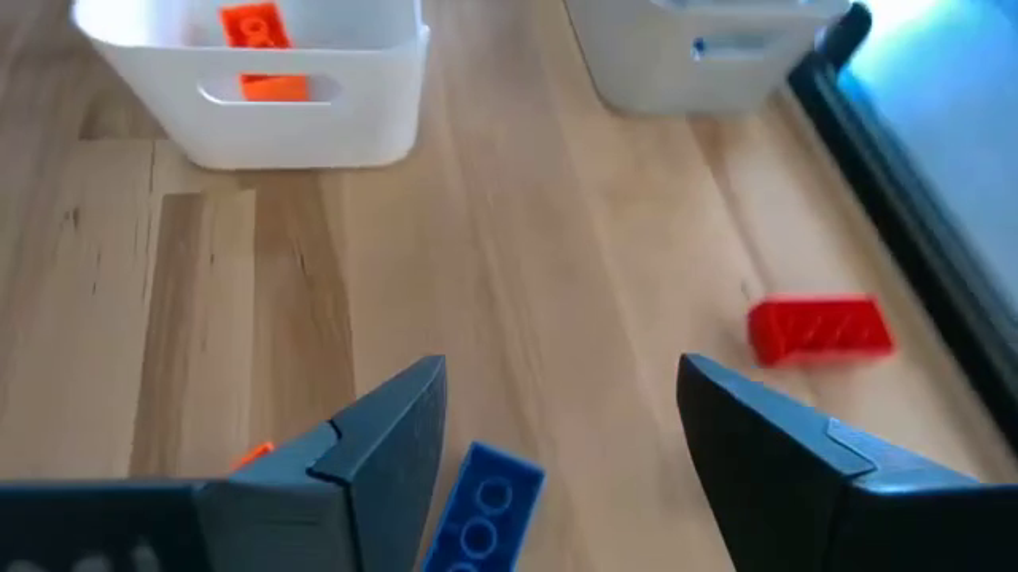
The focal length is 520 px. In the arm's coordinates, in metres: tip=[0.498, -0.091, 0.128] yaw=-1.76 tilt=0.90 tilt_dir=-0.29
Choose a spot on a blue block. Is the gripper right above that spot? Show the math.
Blue block: pixel (476, 509)
Where the gripper would land: (509, 473)
Offset right in the picture ≈ -0.012 m
Offset up in the picture ≈ -0.012 m
Picture right, in the arm's axes = (cos(yaw), sin(yaw)) = (cos(-1.76), sin(-1.76)) = (-0.188, -0.982)
Picture up, in the arm's axes = (-sin(yaw), cos(yaw)) = (0.982, -0.188)
Move = offset right × picture right + offset up × picture up = -0.012 × (-0.188, -0.982) + (-0.012) × (0.982, -0.188) = (-0.010, 0.014) m
New position = tip + move = (0.498, -0.091) + (-0.010, 0.014) = (0.488, -0.077) m
Length of the move = √((-0.010)² + 0.014²) = 0.017 m
Lined up (within 0.02 m)? 0.017 < 0.02, so yes
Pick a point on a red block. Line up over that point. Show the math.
Red block: pixel (819, 331)
Where the gripper would land: (509, 473)
Offset right in the picture ≈ 0.155 m
Offset up in the picture ≈ 0.072 m
Picture right, in the arm's axes = (cos(yaw), sin(yaw)) = (cos(-1.76), sin(-1.76)) = (-0.188, -0.982)
Picture up, in the arm's axes = (-sin(yaw), cos(yaw)) = (0.982, -0.188)
Move = offset right × picture right + offset up × picture up = 0.155 × (-0.188, -0.982) + 0.072 × (0.982, -0.188) = (0.042, -0.166) m
New position = tip + move = (0.498, -0.091) + (0.042, -0.166) = (0.540, -0.257) m
Length of the move = √(0.042² + (-0.166)²) = 0.171 m
Lined up before the move (within 0.02 m)? 0.171 ≥ 0.02, so no
